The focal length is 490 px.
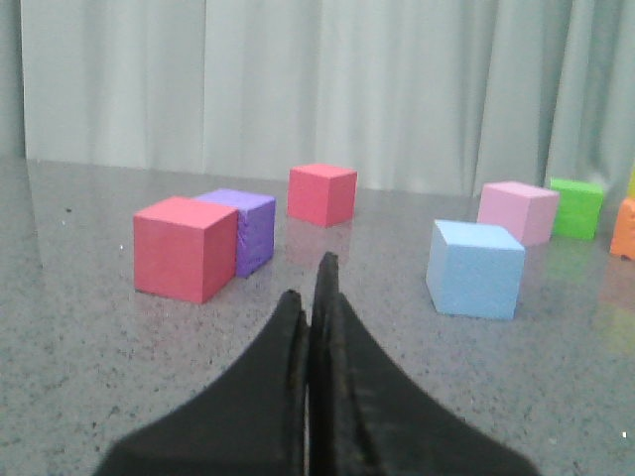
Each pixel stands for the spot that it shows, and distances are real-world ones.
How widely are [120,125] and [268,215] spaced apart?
0.461 m

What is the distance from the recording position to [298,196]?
59.5cm

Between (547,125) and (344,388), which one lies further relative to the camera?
(547,125)

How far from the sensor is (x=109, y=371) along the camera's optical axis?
0.286 meters

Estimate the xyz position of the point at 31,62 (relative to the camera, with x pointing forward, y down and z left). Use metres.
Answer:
(0.771, -0.241, 0.451)

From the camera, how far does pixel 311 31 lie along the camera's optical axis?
74.4cm

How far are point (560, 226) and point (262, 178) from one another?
44.3 cm

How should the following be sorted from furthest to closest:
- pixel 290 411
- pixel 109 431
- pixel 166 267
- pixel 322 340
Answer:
pixel 166 267 > pixel 109 431 > pixel 322 340 > pixel 290 411

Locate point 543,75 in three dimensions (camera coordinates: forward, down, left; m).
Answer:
(0.739, -0.211, -0.339)

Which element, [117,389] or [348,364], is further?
[117,389]

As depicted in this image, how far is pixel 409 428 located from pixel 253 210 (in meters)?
0.367

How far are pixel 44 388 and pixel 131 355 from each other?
0.162ft

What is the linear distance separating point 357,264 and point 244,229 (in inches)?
4.90

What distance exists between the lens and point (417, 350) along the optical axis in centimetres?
33.2

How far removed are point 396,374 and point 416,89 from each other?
727 millimetres

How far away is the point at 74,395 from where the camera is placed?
0.264m

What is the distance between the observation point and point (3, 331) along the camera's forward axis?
0.317 m

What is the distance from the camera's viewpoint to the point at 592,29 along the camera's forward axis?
2.340ft

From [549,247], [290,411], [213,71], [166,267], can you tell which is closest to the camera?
[290,411]

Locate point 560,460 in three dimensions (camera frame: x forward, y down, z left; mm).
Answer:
(245, 122, -121)

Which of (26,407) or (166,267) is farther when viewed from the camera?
(166,267)

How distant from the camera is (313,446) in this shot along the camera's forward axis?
0.087 meters

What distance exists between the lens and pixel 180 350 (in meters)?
0.312
